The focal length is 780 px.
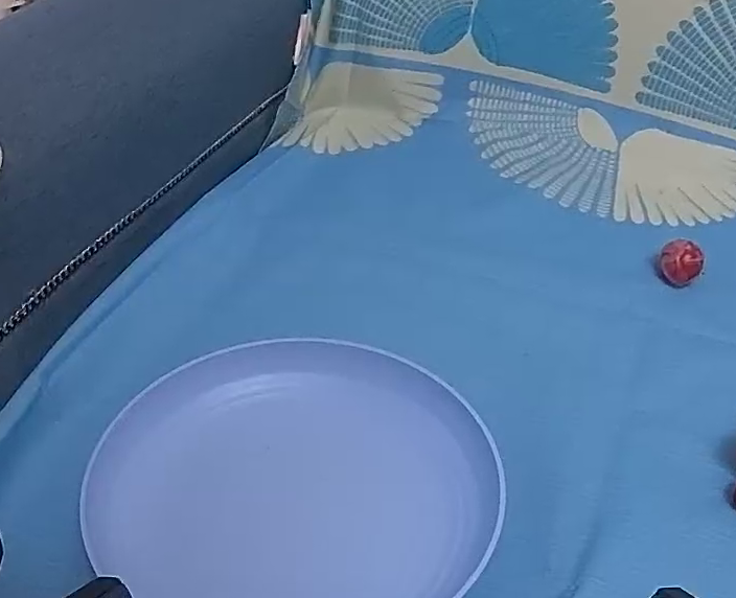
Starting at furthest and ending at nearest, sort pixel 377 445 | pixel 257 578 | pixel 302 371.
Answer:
pixel 302 371 > pixel 377 445 > pixel 257 578

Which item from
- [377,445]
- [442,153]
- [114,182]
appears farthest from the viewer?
[442,153]

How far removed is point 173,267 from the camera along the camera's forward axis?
0.509 meters

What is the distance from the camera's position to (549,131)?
0.662m

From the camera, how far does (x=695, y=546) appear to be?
339 mm

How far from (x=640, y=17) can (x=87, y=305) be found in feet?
1.649

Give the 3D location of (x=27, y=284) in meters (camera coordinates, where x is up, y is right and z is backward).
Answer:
(0.013, -0.197, -0.425)

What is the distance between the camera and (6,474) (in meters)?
0.365

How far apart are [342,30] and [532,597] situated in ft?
1.798

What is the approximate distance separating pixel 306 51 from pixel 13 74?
12.46 inches

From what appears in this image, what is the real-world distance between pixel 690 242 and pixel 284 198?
0.979 feet

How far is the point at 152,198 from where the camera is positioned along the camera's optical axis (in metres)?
0.534

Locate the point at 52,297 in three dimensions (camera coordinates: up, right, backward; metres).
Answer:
(0.005, -0.189, -0.444)

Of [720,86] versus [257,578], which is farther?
[720,86]

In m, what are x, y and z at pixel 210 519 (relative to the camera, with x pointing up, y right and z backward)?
(-0.102, -0.075, -0.352)

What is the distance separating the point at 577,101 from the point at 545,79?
1.37 inches

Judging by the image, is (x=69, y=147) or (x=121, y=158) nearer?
(x=69, y=147)

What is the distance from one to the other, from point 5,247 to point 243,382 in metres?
0.155

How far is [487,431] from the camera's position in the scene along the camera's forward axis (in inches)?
15.96

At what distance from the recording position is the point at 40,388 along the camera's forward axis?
1.307 ft

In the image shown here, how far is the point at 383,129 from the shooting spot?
687 mm

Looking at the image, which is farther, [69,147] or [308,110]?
[308,110]

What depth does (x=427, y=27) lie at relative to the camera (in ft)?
2.239
